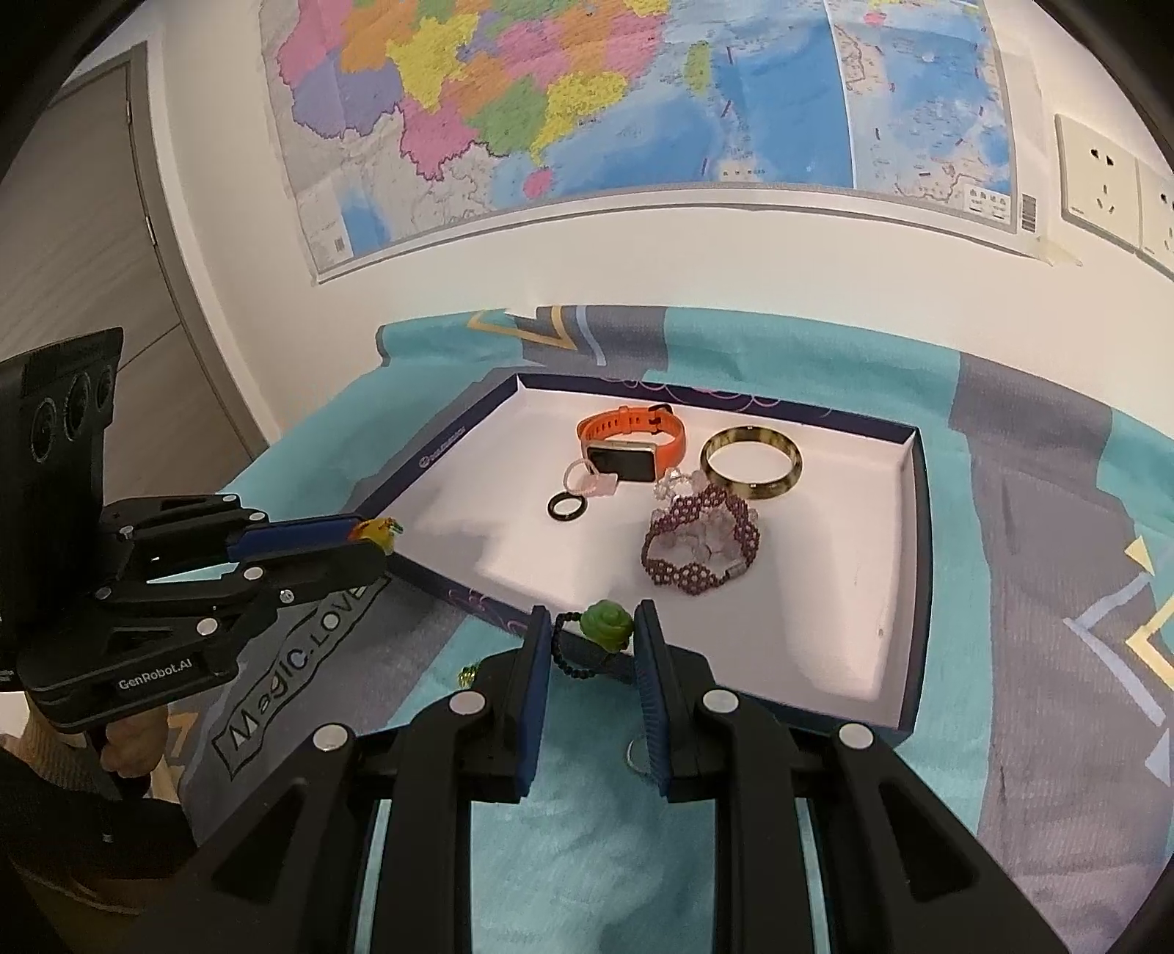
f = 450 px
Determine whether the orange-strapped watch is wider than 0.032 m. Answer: yep
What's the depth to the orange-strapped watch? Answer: 0.254 m
